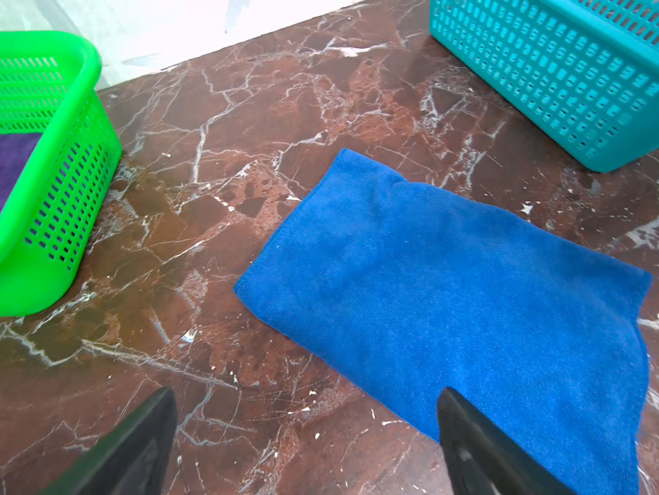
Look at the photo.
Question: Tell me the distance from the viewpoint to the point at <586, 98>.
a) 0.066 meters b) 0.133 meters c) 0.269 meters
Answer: c

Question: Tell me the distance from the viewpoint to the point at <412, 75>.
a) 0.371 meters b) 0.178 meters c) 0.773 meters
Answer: a

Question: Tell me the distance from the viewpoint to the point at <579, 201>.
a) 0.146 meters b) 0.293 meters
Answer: b

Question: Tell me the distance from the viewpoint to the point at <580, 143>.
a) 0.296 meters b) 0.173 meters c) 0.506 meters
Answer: a

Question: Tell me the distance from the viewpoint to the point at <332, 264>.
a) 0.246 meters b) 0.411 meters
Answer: a

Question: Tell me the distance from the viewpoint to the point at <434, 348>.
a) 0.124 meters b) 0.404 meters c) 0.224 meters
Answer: c

